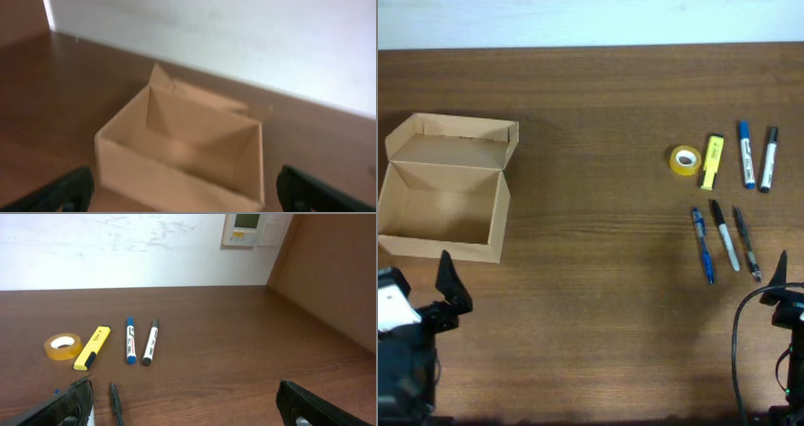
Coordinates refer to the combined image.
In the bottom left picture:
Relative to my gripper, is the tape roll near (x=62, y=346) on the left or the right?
left

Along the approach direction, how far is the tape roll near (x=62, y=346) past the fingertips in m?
0.221

